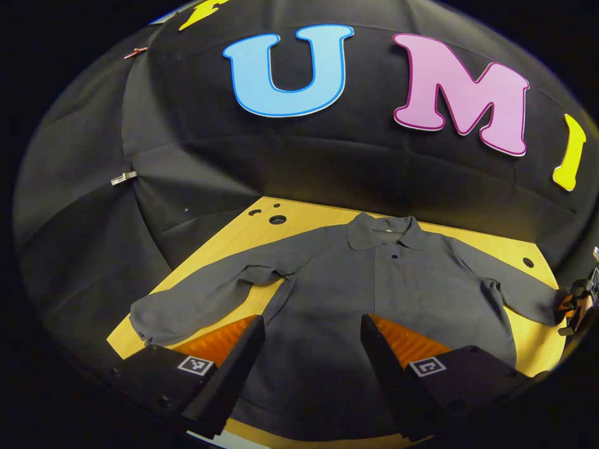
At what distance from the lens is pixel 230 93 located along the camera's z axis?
43.6 cm

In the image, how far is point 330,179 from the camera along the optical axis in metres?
0.562

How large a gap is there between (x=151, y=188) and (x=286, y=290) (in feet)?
2.164

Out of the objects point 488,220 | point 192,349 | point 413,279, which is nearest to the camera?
point 192,349

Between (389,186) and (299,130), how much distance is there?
292mm

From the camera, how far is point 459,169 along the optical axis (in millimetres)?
367

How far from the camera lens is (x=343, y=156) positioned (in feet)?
1.600

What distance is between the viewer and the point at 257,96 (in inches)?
16.44

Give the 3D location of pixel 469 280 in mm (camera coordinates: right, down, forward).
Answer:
(381, 144, 324)

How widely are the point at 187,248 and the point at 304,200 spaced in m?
0.529

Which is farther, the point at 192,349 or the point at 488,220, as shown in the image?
the point at 488,220

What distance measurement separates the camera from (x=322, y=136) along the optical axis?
18.15 inches

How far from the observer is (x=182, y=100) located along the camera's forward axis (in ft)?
1.580

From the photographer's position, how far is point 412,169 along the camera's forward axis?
43.1cm

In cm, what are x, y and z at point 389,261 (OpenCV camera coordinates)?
(20.4, 9.6, 42.4)

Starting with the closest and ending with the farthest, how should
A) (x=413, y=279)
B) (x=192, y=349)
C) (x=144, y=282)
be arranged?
(x=192, y=349)
(x=413, y=279)
(x=144, y=282)

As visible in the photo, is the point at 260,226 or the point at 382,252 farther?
the point at 260,226

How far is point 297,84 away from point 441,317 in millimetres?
636

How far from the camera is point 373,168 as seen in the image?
1.570 feet

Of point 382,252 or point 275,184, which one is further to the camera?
point 275,184

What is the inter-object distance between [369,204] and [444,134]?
1.051ft

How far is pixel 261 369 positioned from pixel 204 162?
0.730m

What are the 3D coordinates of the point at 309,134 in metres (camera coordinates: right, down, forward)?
(0.023, -0.260, 0.469)
